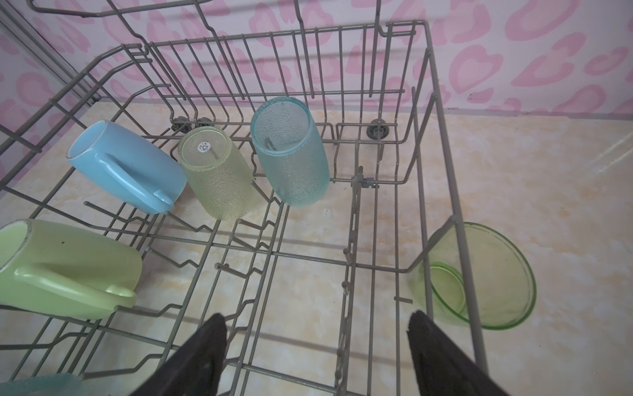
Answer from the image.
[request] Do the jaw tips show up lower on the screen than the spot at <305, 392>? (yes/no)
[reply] No.
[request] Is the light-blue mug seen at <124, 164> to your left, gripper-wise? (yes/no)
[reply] Yes
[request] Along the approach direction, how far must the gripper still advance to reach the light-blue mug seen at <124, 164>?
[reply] Still 189 millimetres.
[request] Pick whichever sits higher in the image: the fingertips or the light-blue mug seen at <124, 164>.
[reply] In the image, the light-blue mug seen at <124, 164> appears higher than the fingertips.
